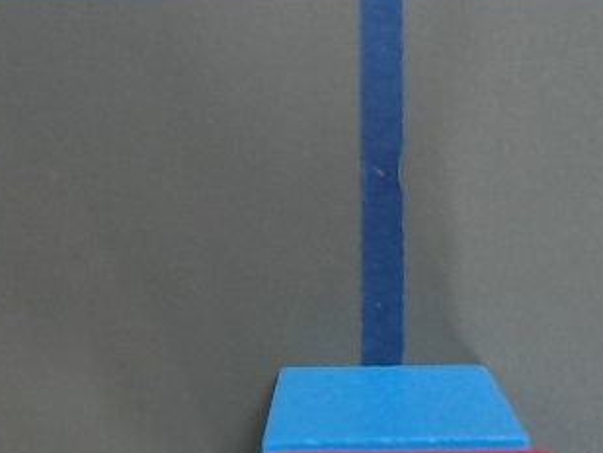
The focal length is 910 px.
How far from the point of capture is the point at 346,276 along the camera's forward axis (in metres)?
0.213

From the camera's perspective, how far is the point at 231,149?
0.690ft

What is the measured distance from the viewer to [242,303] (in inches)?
8.46

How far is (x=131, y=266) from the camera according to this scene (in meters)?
0.215

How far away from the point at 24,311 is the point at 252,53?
0.080 metres

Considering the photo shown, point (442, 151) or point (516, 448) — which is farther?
point (442, 151)

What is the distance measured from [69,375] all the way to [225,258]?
4.6cm

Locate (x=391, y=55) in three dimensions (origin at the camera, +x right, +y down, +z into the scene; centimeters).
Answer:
(2.1, -3.9, 20.6)

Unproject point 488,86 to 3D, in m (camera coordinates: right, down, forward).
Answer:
(0.043, -0.032, 0.206)

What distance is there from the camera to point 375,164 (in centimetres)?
20.9

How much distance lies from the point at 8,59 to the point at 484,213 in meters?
0.116

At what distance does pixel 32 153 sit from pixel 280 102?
0.192 feet

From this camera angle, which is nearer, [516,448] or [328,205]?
[516,448]

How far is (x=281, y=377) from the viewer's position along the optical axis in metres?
0.207

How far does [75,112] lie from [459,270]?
96 mm

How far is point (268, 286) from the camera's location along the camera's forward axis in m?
0.214

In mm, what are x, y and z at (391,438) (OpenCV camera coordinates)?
(17, 39, 171)

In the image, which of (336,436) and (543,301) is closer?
(336,436)

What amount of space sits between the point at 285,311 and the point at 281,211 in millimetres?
23

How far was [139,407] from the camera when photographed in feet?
0.719

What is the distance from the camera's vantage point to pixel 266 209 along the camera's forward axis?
212mm
